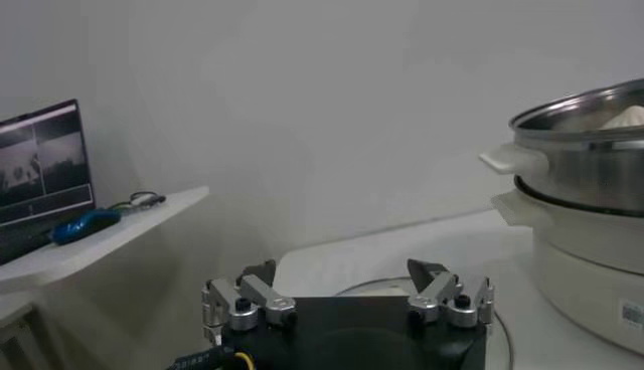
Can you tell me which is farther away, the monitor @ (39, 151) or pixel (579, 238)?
That's the monitor @ (39, 151).
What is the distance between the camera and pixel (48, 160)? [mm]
It's 726 mm away.
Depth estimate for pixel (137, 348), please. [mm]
It's 959 mm away.
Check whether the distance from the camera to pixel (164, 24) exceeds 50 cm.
yes
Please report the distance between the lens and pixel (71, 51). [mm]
It's about 774 mm away.
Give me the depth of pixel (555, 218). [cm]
The depth is 32.5 cm.
